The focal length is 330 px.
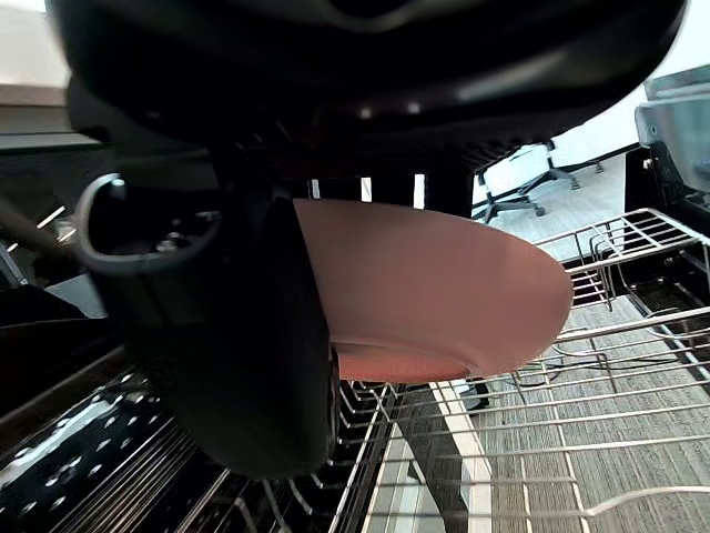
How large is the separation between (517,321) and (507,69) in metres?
0.077

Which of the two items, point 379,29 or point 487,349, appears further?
point 487,349

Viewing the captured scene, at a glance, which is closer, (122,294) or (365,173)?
(122,294)

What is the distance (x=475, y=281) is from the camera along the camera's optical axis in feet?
0.303

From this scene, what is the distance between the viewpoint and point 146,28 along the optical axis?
4.1cm

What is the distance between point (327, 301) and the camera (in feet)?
0.288

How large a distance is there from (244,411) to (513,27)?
76mm

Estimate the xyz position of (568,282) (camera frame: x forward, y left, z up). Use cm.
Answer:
(10.2, -6.2, -0.4)

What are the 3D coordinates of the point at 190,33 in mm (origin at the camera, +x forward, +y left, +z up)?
(42, 22, 30)

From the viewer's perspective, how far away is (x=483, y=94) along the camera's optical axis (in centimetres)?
4.8

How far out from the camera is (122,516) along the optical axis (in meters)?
0.171

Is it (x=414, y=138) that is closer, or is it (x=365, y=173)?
(x=414, y=138)

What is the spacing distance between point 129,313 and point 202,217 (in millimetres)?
19

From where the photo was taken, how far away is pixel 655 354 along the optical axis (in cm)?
26.4

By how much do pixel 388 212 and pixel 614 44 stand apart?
5.0 cm

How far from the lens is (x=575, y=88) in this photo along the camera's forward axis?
0.153 ft

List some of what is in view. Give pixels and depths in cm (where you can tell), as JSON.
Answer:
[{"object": "pink dish", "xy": [434, 290], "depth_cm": 9.1}, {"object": "office chair", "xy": [554, 173]}]

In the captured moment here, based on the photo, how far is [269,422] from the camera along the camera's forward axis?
7.1 cm
